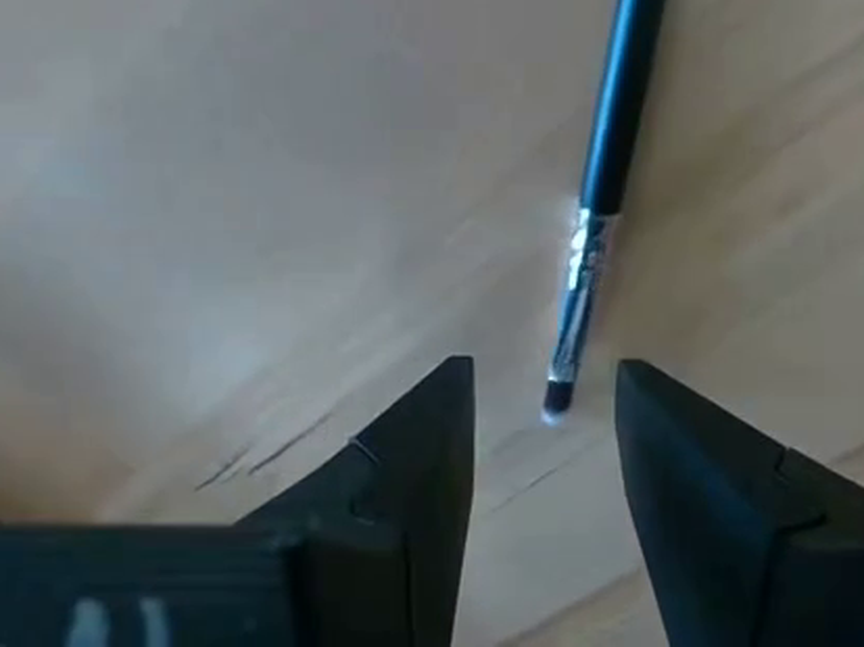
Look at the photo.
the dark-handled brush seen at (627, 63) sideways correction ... right 8 mm
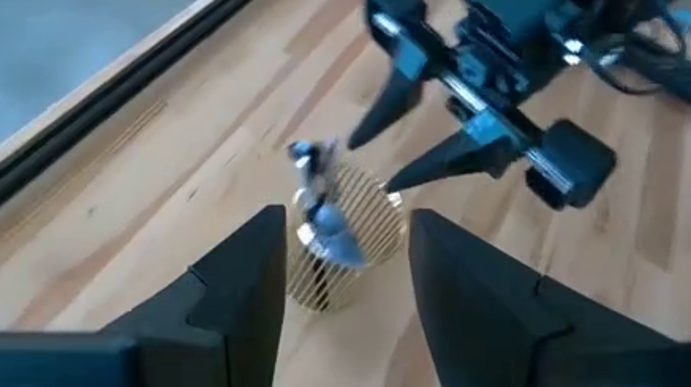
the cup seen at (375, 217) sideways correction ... right 35 mm
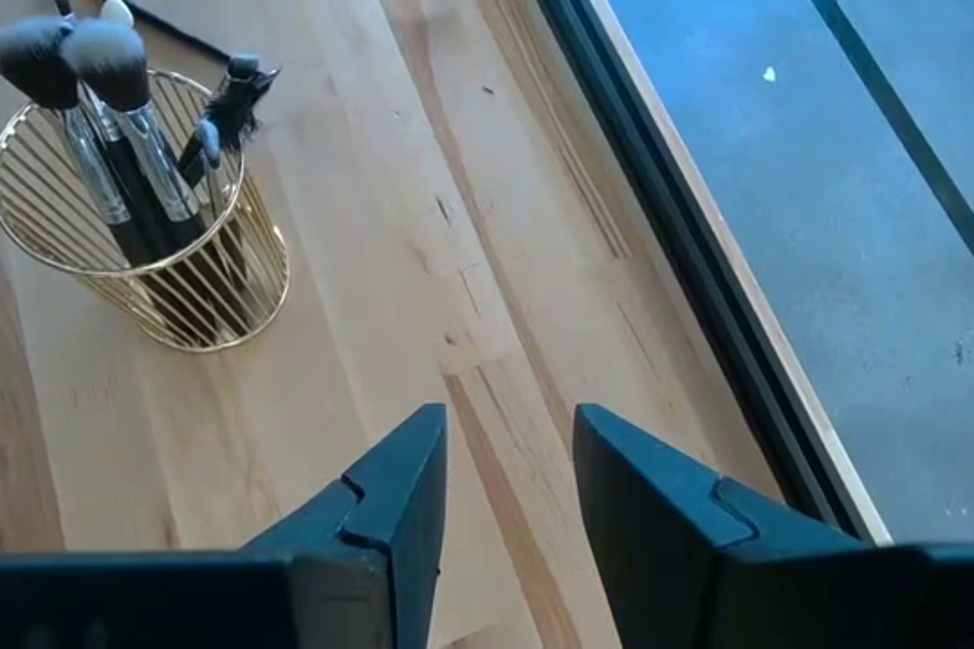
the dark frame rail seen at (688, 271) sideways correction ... right 110 mm
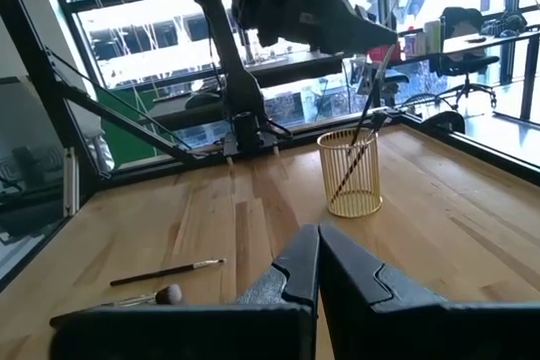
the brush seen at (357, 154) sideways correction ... right 74 mm
